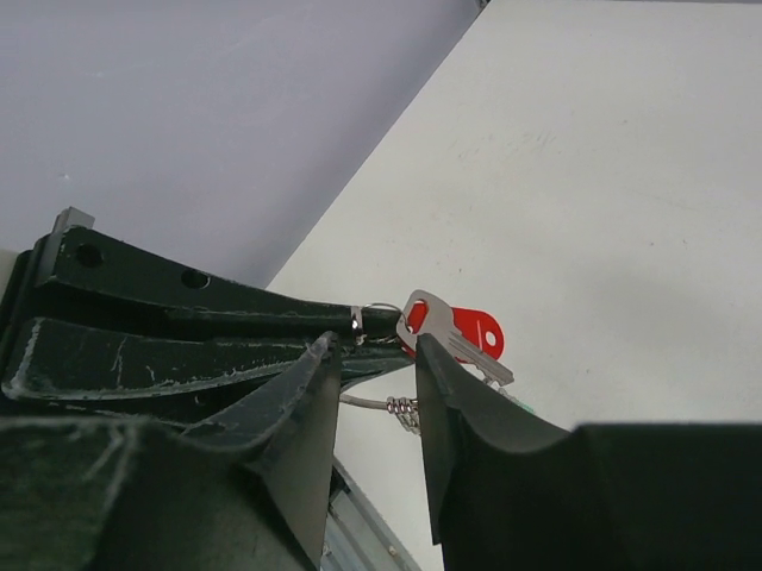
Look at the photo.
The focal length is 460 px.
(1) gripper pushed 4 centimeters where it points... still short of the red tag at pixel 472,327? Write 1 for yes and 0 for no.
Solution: 0
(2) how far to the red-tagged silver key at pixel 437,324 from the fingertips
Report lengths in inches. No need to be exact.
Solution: 1 inch
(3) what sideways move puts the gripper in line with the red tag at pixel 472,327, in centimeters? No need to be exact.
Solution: 4 centimeters right
